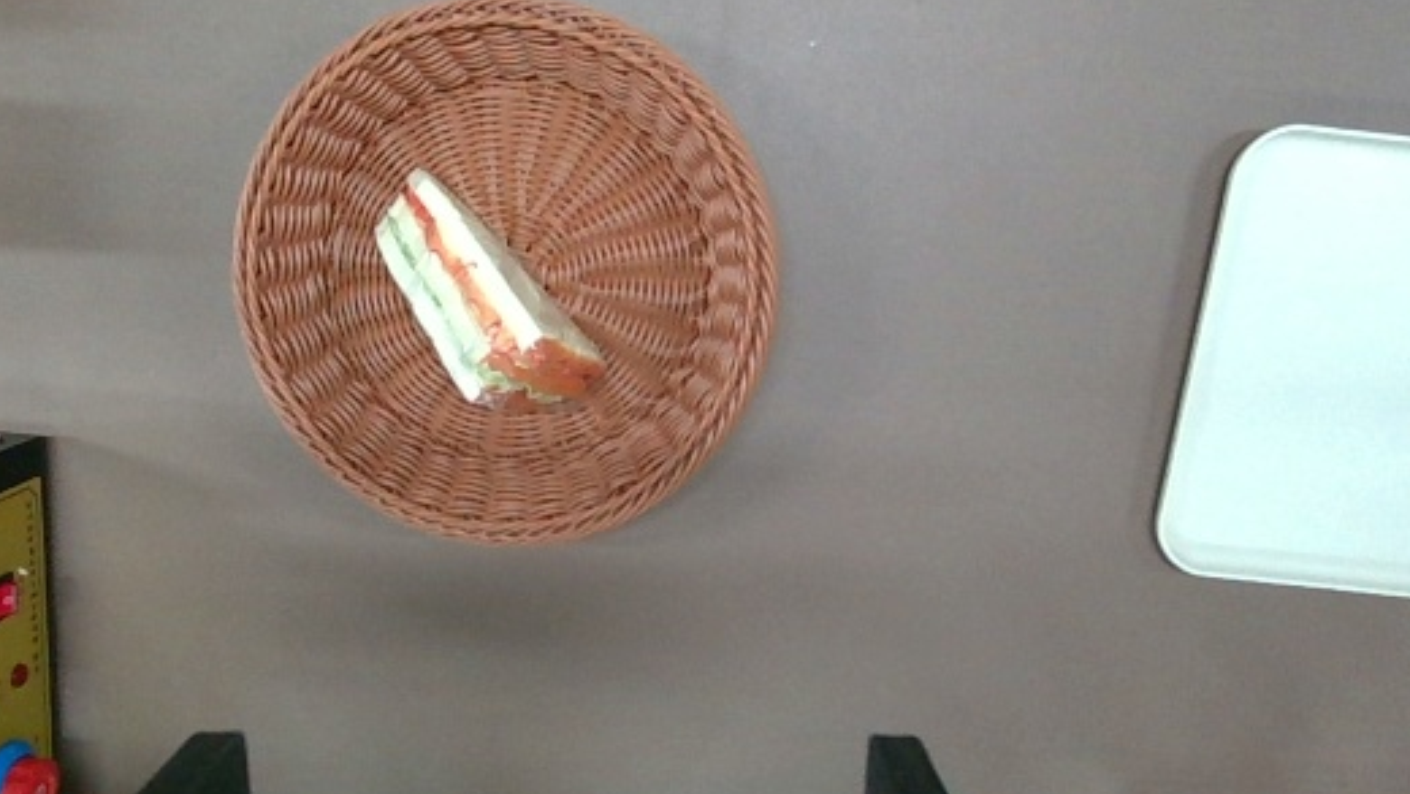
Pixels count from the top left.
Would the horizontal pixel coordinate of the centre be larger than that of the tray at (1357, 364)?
No
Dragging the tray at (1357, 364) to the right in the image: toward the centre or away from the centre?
Away from the centre
